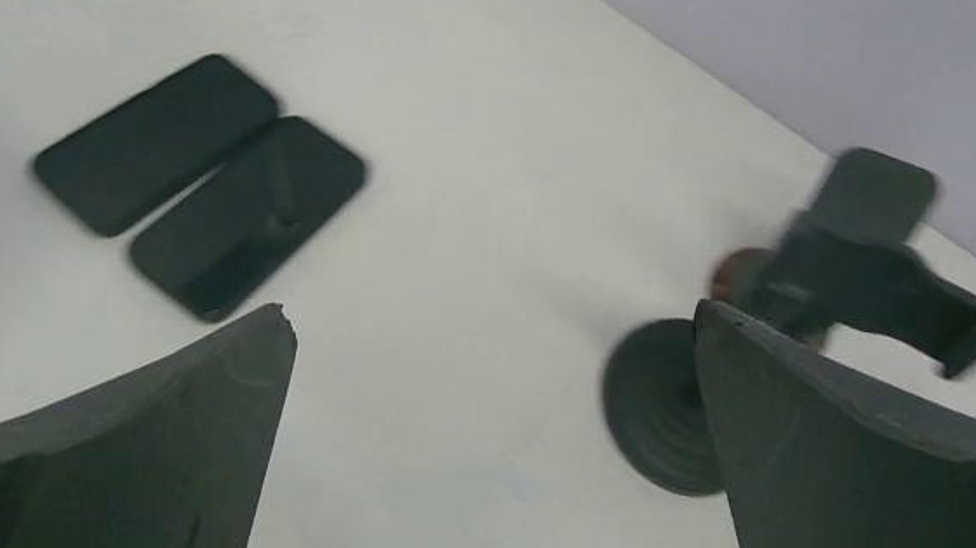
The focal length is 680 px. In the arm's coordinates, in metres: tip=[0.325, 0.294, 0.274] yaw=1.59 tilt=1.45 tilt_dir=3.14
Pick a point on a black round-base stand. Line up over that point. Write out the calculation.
Black round-base stand: pixel (649, 381)
Spot straight below the gripper: (398, 525)
Error right in the picture: about 0.148 m
Error up in the picture: about 0.087 m
Picture right, in the arm's axes = (cos(yaw), sin(yaw)) = (cos(1.59), sin(1.59)) = (-0.019, 1.000)
Picture up, in the arm's axes = (-sin(yaw), cos(yaw)) = (-1.000, -0.019)
Move = error right * picture right + error up * picture up = 0.148 * (-0.019, 1.000) + 0.087 * (-1.000, -0.019) = (-0.090, 0.146) m
Target = tip + move = (0.325, 0.294) + (-0.090, 0.146) = (0.235, 0.440) m
Length of the move = sqrt((-0.090)^2 + 0.146^2) = 0.172 m
Lined up to begin with (within 0.02 m)? 0.172 >= 0.02, so no
